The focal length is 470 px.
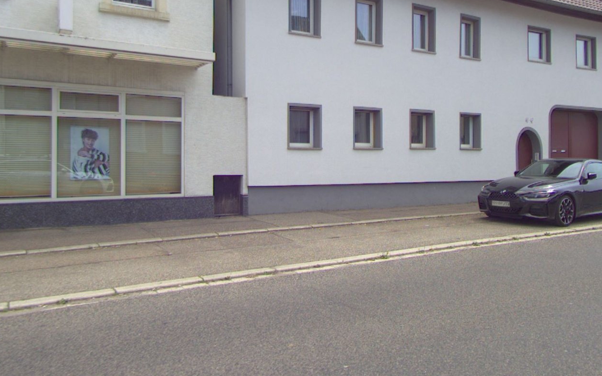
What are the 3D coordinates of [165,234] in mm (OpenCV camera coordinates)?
(-2305, 761, 8008)

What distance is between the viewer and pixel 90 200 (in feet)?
28.8

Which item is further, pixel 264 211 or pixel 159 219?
pixel 264 211

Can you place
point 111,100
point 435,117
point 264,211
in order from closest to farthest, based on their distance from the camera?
point 111,100
point 264,211
point 435,117

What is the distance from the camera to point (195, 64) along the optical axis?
968 centimetres

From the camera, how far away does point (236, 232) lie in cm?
853

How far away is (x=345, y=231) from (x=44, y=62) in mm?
6197

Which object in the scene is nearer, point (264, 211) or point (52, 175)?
point (52, 175)

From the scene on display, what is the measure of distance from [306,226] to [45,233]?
4.60 metres

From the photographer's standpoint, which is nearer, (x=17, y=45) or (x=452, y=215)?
(x=17, y=45)

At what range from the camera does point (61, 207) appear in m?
8.50

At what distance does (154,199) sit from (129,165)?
819 millimetres

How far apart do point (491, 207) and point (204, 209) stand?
6.29 m

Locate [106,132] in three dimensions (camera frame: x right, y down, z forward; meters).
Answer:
(-3.82, -1.05, 9.11)

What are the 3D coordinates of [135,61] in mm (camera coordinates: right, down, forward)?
(-3286, -2404, 9104)

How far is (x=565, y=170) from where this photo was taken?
12.8m

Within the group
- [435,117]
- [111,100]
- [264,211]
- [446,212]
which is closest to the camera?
[111,100]

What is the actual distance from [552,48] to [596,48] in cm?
240

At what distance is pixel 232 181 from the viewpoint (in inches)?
415

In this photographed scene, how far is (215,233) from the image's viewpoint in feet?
27.5

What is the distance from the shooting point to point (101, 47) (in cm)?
785

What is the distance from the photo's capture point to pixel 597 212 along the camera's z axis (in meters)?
11.9

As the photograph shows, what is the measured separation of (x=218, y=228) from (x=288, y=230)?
1274 mm
